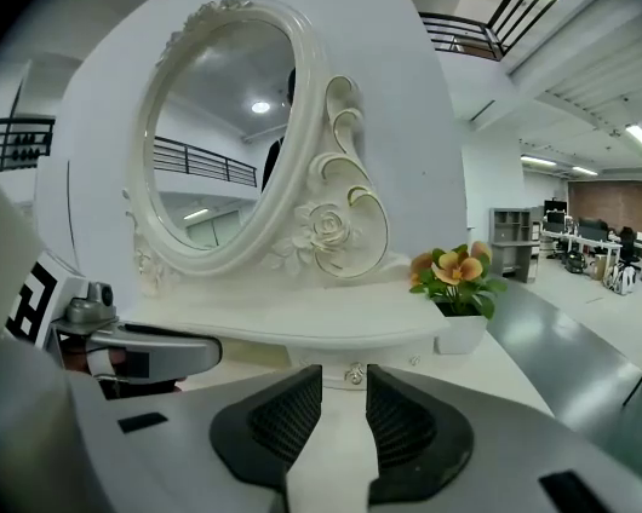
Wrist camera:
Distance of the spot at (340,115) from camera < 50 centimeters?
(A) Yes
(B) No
(A)
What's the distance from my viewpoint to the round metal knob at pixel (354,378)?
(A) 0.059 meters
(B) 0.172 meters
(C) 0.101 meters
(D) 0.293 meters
(B)
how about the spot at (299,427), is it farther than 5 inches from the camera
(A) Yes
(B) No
(B)
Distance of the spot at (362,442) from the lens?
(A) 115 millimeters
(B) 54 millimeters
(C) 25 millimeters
(A)
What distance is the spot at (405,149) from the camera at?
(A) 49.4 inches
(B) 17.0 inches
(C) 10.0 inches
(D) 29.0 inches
(C)
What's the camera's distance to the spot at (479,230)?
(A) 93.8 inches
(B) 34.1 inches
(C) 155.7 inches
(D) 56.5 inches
(A)
